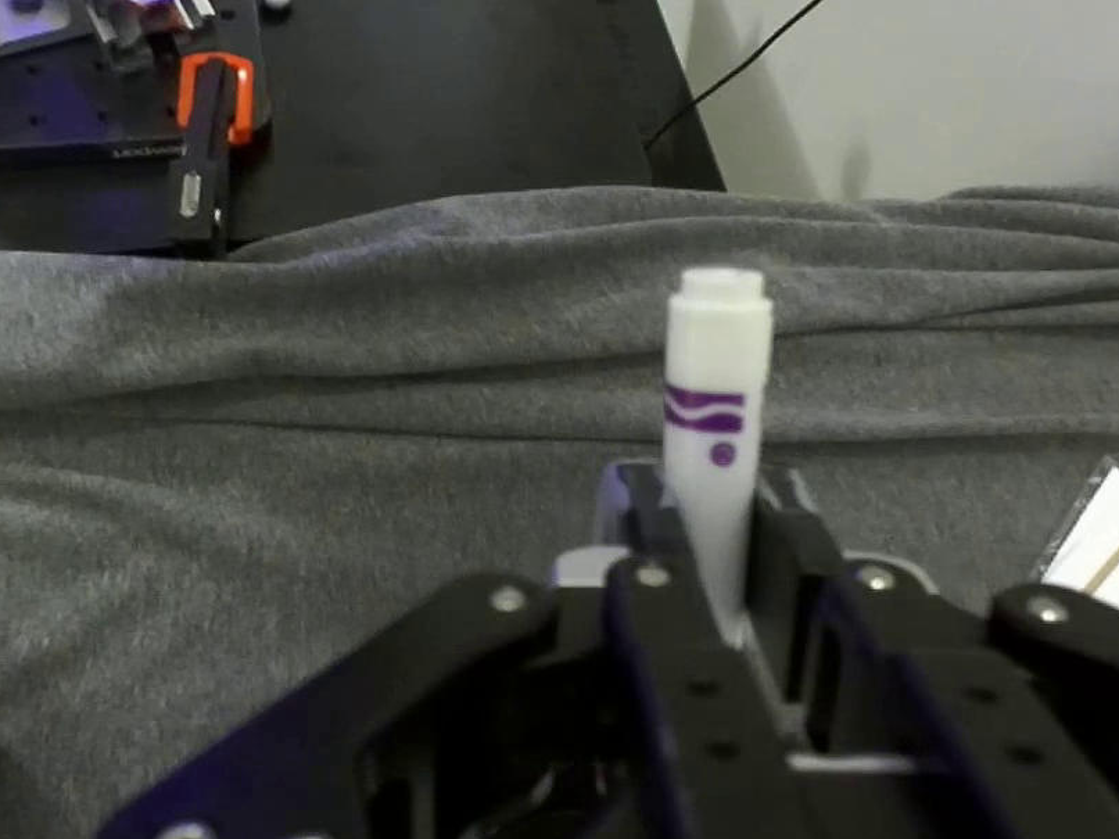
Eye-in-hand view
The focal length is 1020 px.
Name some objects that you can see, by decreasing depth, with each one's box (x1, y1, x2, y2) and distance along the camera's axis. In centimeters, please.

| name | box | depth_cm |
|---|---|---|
| orange and black clamp | [169, 53, 254, 259] | 38.0 |
| white round cap | [678, 268, 764, 304] | 15.1 |

